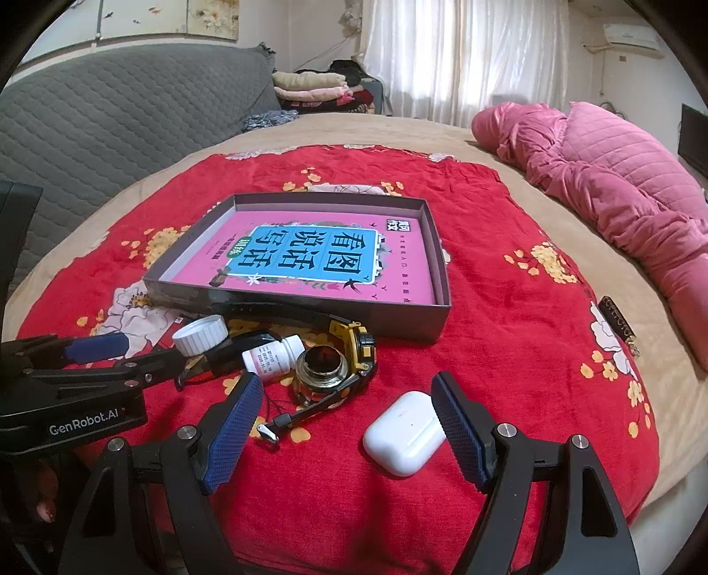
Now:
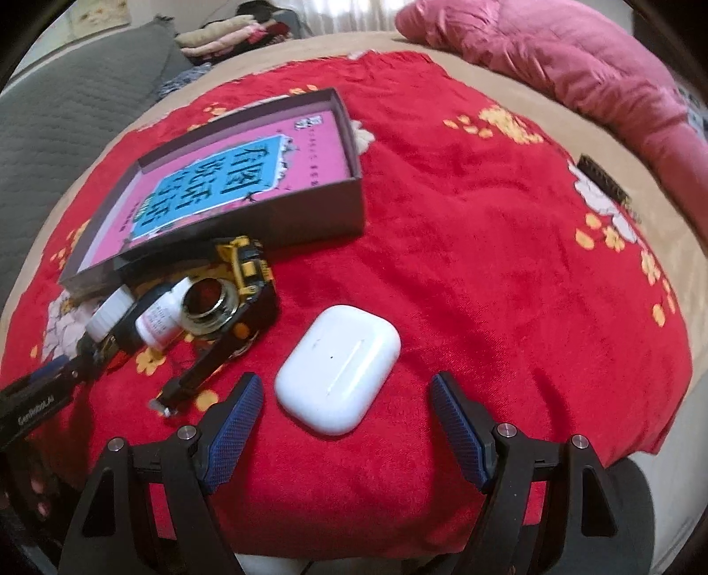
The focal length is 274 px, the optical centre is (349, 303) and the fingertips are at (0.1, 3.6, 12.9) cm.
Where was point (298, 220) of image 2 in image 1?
[397, 322]
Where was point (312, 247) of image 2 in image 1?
[397, 343]
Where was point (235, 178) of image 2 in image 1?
[336, 259]
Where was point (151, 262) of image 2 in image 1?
[258, 309]
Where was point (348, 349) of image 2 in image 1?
[424, 422]
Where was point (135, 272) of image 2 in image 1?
[241, 311]
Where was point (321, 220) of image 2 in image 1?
[413, 327]
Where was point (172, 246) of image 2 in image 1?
[289, 306]
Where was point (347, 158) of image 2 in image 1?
[433, 277]
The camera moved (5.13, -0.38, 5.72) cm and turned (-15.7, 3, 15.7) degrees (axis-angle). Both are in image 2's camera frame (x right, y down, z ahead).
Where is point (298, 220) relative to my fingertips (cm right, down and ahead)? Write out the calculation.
Match in image 1: (397, 322)
Lens distortion: small
Corrected for the turn = (397, 322) rotated by (15.7, -3, -15.7) degrees = (376, 235)
Disparity in x = 376 - 298 = 78 px
Pixels from centre = 376 - 349 = 27 px
Depth = (focal length * move right - pixels from centre * move ahead) / disparity = (274 * 5.13 - 27 * 5.72) / 78 = (1405.62 - 154.44) / 78 = 1251.18 / 78 = 16.0 cm
Right of the camera: about -3.2 cm
Down from the camera: about -5.1 cm
Offset = (right, down, depth) - fingertips = (-3.2, -5.1, 16.0) - (0.1, 3.6, 12.9) = (-3.3, -8.7, 3.1) cm
Would closing now pinch that exact spot? no
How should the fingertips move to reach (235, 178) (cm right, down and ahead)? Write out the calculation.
Match in image 1: (336, 259)
Lens distortion: too large to triangulate
Depth: about 21.3 cm
Right of the camera: about -10.3 cm
Down from the camera: about -11.4 cm
Offset = (right, down, depth) - fingertips = (-10.3, -11.4, 21.3) - (0.1, 3.6, 12.9) = (-10.4, -15.0, 8.4) cm
Would closing now pinch that exact spot? no
